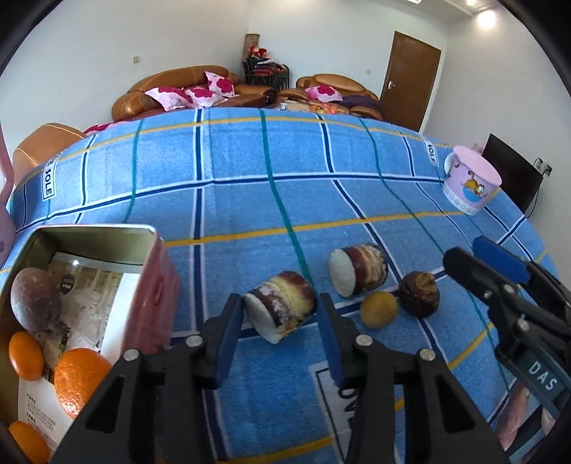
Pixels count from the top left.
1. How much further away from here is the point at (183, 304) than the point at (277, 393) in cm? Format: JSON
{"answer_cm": 3.2}
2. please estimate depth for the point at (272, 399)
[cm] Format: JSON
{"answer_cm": 9.7}
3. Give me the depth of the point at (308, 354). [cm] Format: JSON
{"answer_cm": 11.8}
